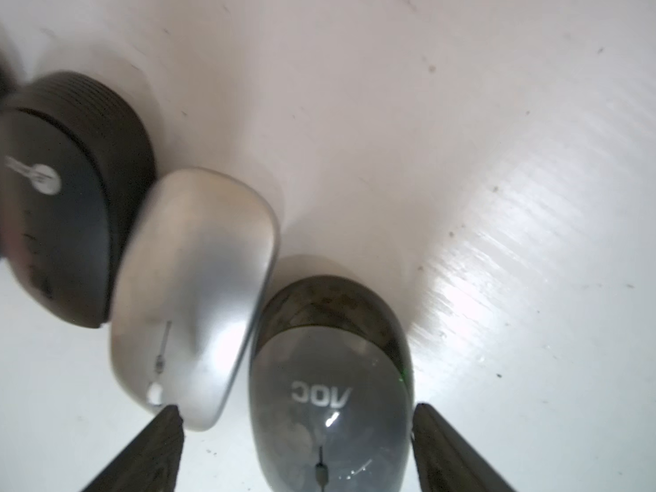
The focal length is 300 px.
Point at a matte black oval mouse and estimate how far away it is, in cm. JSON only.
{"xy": [70, 149], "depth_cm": 9.8}
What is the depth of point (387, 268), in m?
0.113
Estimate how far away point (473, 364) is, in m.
0.115
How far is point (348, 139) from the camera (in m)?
0.105
